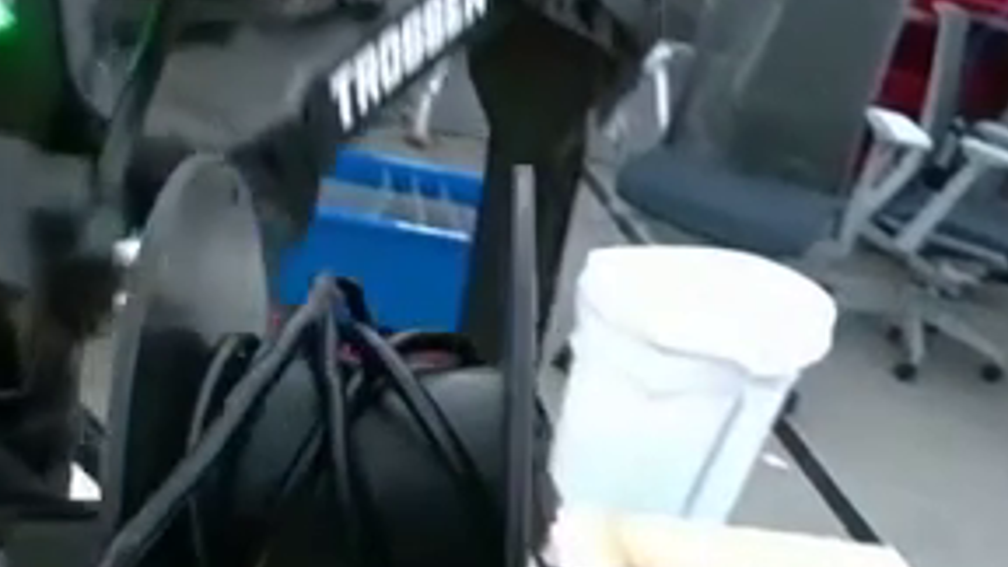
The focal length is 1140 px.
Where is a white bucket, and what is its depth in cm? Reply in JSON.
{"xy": [708, 323], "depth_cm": 183.5}
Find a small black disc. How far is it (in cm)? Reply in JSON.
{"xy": [201, 260], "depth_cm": 13.0}
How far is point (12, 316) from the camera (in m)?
0.21
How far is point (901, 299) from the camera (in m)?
3.67
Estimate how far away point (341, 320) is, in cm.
13.1
